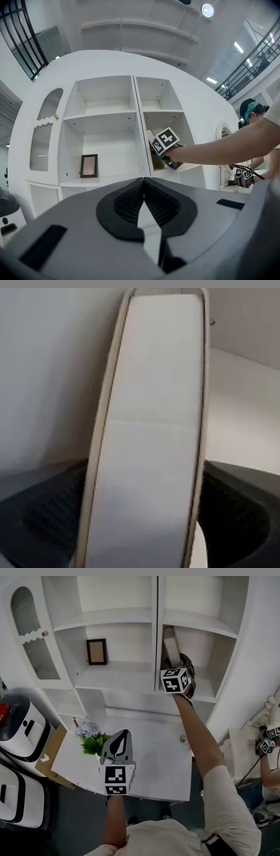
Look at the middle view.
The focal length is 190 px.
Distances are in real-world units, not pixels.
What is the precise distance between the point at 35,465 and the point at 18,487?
0.041 meters

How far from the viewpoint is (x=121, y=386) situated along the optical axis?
9.2 centimetres

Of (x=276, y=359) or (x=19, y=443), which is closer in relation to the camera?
(x=19, y=443)

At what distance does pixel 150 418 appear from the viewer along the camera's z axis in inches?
3.49

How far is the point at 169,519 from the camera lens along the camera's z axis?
8.4 cm

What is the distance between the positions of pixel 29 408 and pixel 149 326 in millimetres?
71

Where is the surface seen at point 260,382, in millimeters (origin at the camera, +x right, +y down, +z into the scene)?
(157, -50, 221)

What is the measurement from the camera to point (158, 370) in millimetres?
89

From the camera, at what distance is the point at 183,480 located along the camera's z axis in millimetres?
85

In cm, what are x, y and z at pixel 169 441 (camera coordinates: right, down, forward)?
(1.3, 0.6, 8.7)

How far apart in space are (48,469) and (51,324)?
6.5 cm

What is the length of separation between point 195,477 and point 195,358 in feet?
0.178

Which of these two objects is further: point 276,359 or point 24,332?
point 276,359

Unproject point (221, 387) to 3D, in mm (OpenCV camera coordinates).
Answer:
(107, -48, 234)

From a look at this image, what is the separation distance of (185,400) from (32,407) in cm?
7.1

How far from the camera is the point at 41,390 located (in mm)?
84

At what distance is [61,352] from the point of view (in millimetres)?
82

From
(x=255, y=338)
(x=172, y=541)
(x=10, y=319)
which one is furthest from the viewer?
(x=255, y=338)

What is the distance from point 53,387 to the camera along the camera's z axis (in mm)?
90

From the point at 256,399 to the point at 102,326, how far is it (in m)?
0.215

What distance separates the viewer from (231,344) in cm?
21.0

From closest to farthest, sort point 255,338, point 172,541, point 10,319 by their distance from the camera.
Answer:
point 10,319
point 172,541
point 255,338
